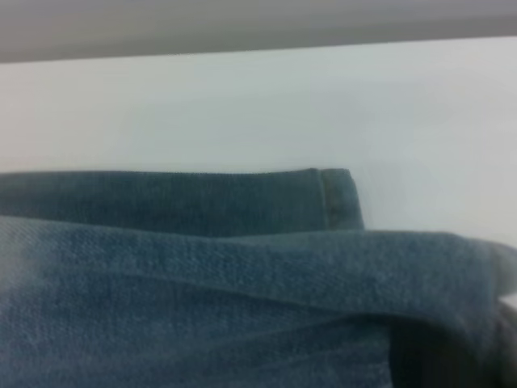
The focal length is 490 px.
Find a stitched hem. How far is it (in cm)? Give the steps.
Pixel: (336, 199)
Opposite edges: (325, 202), (357, 197)
Span in pixels = √((357 − 325)² + (202 − 197)²) = 32 px
Real span ≈ 1.8 cm
Depth = focal length × real span / span in pixels = 490 × 1.8 / 32 = 27.6 cm
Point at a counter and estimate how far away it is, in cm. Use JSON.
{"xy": [323, 104], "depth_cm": 30.3}
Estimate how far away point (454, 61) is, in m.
0.311
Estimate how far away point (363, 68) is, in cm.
31.2
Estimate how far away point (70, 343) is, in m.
0.230
